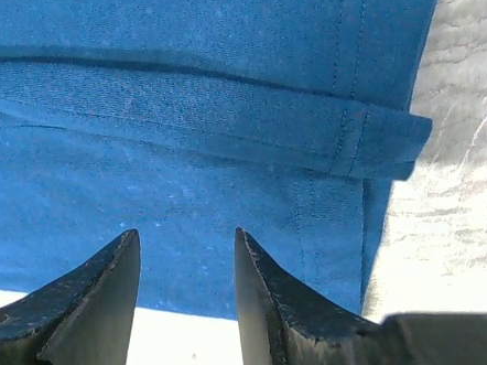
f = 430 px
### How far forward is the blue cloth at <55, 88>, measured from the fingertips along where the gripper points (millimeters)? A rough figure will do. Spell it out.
Fifty-six millimetres.

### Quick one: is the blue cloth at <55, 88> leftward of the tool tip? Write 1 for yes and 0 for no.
1

